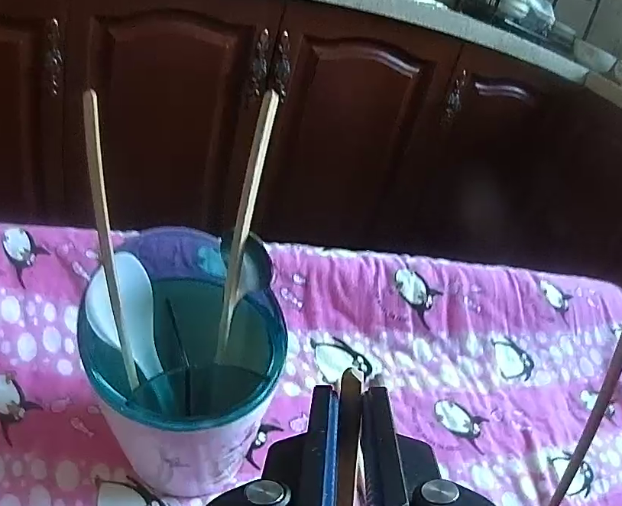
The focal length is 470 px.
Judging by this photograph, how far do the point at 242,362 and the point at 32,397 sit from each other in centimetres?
18.3

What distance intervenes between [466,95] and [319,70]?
1.176 ft

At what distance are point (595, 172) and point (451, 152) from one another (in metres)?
0.377

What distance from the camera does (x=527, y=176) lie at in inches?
47.60

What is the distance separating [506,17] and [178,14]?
1.003 m

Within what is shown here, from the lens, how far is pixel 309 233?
1.157 m

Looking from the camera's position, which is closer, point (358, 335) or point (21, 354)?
point (21, 354)

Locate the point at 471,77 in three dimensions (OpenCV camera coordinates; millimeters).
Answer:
(360, -409, 985)

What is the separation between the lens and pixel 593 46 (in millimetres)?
1224

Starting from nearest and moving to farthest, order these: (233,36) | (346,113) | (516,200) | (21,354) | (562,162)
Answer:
1. (21,354)
2. (233,36)
3. (346,113)
4. (562,162)
5. (516,200)

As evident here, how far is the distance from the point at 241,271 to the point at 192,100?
701mm

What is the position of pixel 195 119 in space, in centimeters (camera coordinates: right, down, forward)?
(-23.3, -26.8, 90.2)

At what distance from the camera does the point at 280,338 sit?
272 mm

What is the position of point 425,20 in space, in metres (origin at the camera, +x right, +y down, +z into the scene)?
(0.223, -0.480, 0.861)

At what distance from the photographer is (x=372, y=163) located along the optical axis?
3.508ft

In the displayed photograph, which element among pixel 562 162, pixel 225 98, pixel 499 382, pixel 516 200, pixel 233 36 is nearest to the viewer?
pixel 499 382

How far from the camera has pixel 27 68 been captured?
2.378ft

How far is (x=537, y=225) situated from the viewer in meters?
1.209

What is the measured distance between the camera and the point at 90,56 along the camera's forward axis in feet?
2.483

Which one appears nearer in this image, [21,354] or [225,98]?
[21,354]

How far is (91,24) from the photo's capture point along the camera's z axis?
71.6 centimetres

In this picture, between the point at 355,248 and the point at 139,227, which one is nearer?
the point at 139,227

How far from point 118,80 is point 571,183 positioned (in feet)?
3.575
